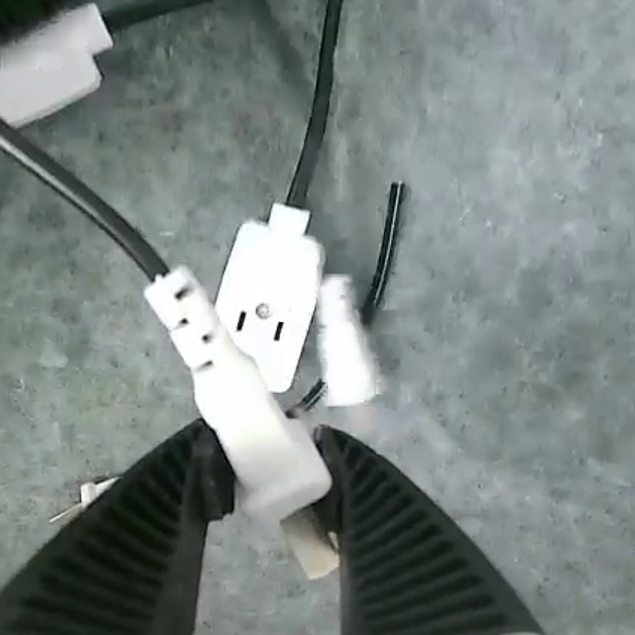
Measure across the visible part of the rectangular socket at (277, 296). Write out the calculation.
Real size ≈ 2.9 cm
Edges: (222, 280), (313, 308)
Size in pixels = √((313 − 222)² + (308 − 280)²) = 95 px
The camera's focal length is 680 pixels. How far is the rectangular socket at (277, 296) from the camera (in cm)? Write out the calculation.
Depth = focal length × real size / size in pixels = 680 × 2.9 / 95 = 20.8 cm
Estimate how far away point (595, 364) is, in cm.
24.2
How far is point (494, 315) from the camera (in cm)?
23.4
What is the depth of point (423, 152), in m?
0.218
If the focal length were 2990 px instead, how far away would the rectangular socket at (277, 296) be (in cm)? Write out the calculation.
Depth = focal length × real size / size in pixels = 2990 × 2.9 / 95 = 91.3 cm
